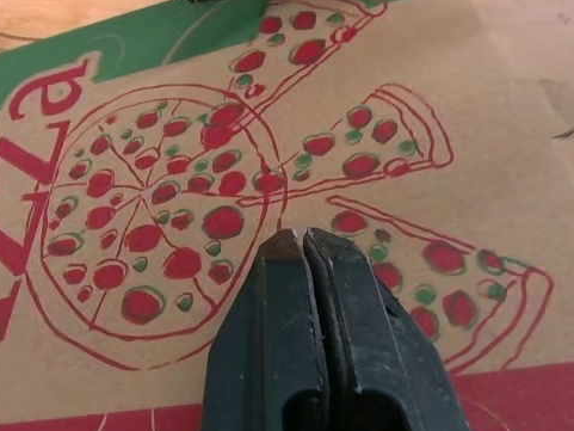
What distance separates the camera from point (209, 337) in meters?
0.10

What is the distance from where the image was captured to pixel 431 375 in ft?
0.21

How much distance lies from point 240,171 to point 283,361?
0.07m

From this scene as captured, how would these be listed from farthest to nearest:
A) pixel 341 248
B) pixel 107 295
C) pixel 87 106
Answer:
pixel 87 106 → pixel 107 295 → pixel 341 248

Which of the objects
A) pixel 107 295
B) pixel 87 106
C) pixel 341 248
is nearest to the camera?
pixel 341 248

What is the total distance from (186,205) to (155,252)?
1.5cm

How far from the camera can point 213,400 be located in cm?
6.1

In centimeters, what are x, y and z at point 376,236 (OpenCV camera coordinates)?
(2.0, 0.5, 10.6)

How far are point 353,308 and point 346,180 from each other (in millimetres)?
51

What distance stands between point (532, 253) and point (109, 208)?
4.21 inches

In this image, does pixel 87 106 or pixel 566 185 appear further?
pixel 87 106

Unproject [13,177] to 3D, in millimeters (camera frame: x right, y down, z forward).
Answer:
(-91, -13, 151)

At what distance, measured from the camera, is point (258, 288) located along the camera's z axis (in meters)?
0.08

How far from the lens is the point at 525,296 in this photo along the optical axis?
0.299ft

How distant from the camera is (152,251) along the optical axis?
0.394ft

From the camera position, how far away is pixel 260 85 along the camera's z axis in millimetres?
147

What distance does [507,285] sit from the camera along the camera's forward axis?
93 mm

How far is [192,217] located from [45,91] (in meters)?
0.10

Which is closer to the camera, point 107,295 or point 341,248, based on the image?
point 341,248

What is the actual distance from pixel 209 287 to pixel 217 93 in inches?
2.72

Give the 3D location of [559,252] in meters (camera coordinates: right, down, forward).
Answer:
(0.053, 0.007, 0.094)

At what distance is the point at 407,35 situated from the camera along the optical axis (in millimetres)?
143
